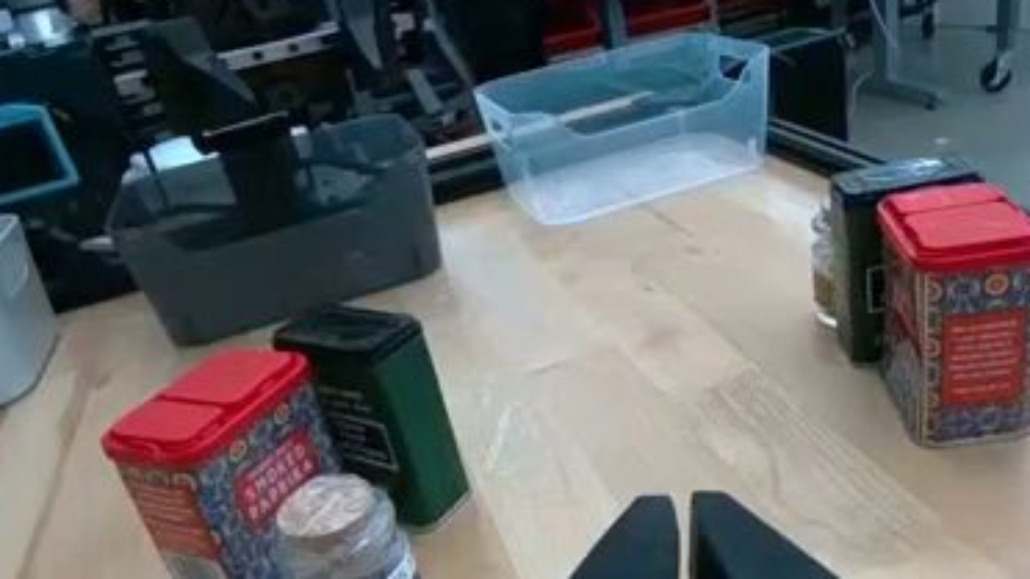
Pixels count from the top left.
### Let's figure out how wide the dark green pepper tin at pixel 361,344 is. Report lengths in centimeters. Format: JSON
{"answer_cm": 4.4}

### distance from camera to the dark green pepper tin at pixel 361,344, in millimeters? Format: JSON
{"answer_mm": 321}

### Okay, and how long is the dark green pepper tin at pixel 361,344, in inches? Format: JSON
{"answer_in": 3.7}

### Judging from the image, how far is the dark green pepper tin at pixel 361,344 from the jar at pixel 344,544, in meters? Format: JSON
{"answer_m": 0.079}

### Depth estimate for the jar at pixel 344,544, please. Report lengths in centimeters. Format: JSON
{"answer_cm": 27.1}

